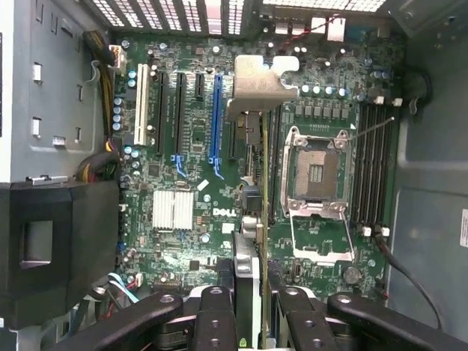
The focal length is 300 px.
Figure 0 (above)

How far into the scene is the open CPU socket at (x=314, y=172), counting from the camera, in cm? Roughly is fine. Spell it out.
thirty-three centimetres

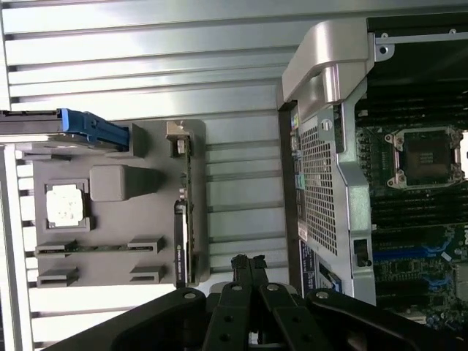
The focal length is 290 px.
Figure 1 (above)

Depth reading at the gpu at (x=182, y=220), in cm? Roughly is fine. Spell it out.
twenty-nine centimetres

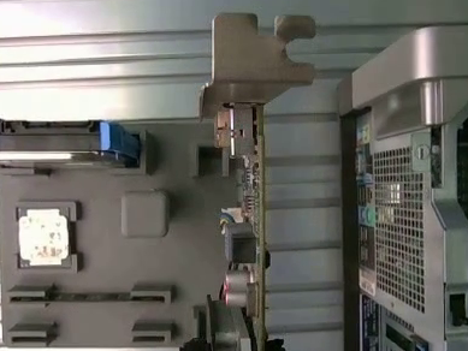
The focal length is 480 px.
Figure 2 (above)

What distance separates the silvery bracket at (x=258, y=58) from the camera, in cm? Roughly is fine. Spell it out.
thirteen centimetres

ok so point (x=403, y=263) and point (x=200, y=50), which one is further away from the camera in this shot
point (x=200, y=50)

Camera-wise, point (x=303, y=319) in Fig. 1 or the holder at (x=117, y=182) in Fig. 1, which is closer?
point (x=303, y=319) in Fig. 1

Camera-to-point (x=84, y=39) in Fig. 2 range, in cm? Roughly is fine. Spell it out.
forty-four centimetres

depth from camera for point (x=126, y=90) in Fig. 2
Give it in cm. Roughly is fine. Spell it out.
forty-four centimetres

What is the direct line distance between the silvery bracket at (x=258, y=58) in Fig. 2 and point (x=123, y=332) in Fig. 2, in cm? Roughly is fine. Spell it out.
thirty-seven centimetres

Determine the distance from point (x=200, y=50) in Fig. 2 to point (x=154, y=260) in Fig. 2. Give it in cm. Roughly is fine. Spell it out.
twenty centimetres

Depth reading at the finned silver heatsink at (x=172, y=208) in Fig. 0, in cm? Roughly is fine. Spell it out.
thirty-three centimetres

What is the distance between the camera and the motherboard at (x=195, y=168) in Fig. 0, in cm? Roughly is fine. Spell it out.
thirty-three centimetres

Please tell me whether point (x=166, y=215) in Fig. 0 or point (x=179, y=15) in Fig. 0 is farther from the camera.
point (x=166, y=215) in Fig. 0

